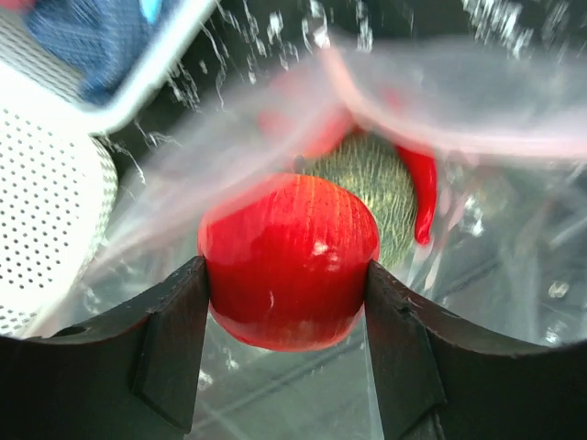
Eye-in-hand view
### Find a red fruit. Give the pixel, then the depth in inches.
(289, 261), 4.7 inches

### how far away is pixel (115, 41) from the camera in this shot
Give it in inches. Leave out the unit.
10.5

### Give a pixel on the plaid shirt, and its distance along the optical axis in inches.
not in frame

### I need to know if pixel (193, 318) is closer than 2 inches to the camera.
no

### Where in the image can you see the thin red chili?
(422, 187)

